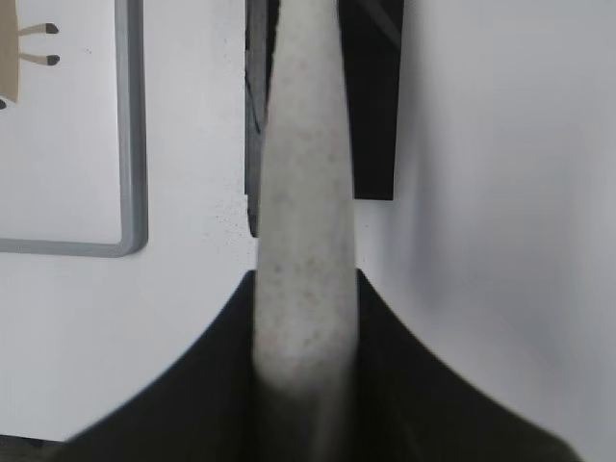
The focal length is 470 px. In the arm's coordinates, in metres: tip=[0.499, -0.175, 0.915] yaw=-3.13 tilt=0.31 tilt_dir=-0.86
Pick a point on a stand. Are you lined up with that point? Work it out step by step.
Stand: at (375, 107)
Spot straight below the gripper: (305, 312)
Error right in the image ≈ 0.012 m
Error up in the image ≈ 0.054 m
Image right, in the arm's axes = (cos(yaw), sin(yaw)) = (cos(-3.13), sin(-3.13)) = (-1.000, -0.012)
Image up, in the arm's axes = (-sin(yaw), cos(yaw)) = (0.012, -1.000)
Move = error right · image right + error up · image up = 0.012 · (-1.000, -0.012) + 0.054 · (0.012, -1.000) = (-0.011, -0.054) m
New position = tip + move = (0.499, -0.175) + (-0.011, -0.054) = (0.488, -0.229) m
Length of the move = √((-0.011)² + (-0.054)²) = 0.055 m
Lined up (within 0.02 m)? 0.055 ≥ 0.02, so no
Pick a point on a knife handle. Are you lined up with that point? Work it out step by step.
Knife handle: at (303, 242)
Spot straight below the gripper: (305, 312)
Error right in the image ≈ 0.005 m
Error up in the image ≈ 0.027 m
Image right, in the arm's axes = (cos(yaw), sin(yaw)) = (cos(-3.13), sin(-3.13)) = (-1.000, -0.012)
Image up, in the arm's axes = (-sin(yaw), cos(yaw)) = (0.012, -1.000)
Move = error right · image right + error up · image up = 0.005 · (-1.000, -0.012) + 0.027 · (0.012, -1.000) = (-0.005, -0.027) m
New position = tip + move = (0.499, -0.175) + (-0.005, -0.027) = (0.494, -0.202) m
Length of the move = √((-0.005)² + (-0.027)²) = 0.027 m
Lined up (within 0.02 m)? 0.027 ≥ 0.02, so no
